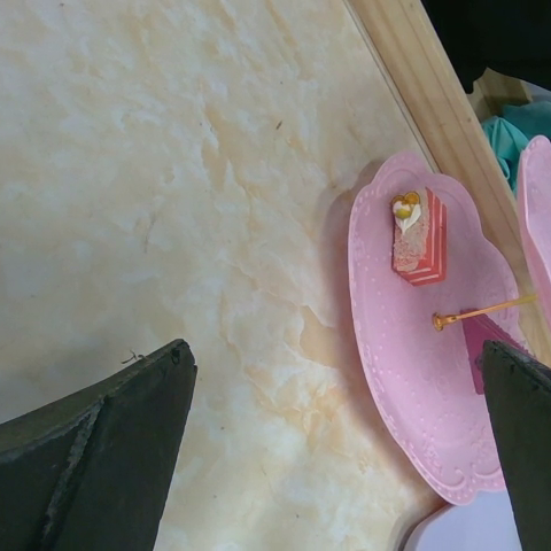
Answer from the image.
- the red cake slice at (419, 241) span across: 4 centimeters
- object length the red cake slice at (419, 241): 7 centimeters
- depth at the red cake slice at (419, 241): 34 centimeters
